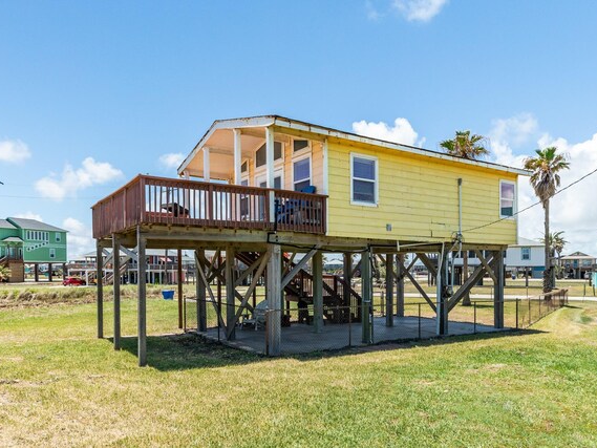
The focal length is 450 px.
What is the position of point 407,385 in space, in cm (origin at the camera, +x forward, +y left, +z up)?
(786, -193, -286)

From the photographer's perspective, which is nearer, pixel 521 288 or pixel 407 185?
pixel 407 185

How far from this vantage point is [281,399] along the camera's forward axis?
708cm

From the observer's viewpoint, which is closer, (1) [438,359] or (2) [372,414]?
(2) [372,414]

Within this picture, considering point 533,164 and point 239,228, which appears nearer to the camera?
point 239,228

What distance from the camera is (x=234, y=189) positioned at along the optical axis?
10803 mm

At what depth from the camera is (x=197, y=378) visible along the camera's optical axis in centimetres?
859

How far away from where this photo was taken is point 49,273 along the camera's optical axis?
55312mm

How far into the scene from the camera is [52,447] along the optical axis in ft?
17.4

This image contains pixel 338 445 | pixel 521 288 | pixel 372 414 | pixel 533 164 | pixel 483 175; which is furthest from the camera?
pixel 521 288

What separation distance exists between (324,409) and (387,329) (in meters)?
9.85

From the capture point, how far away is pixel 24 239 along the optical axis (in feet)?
184

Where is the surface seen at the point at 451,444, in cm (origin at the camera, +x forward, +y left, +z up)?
(521, -180, -259)

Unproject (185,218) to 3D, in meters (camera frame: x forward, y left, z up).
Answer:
(10.05, 2.53, 0.12)

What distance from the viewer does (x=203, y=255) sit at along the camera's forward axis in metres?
15.9

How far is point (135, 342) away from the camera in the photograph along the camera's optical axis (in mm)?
13236

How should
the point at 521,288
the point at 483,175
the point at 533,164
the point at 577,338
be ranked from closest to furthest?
1. the point at 577,338
2. the point at 483,175
3. the point at 533,164
4. the point at 521,288

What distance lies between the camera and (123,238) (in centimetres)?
1255

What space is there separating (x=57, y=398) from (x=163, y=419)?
2301 millimetres

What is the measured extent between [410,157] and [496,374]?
7487 mm

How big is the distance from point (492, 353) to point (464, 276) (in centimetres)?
1964

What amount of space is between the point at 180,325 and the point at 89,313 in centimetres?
848

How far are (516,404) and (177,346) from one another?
8928 millimetres
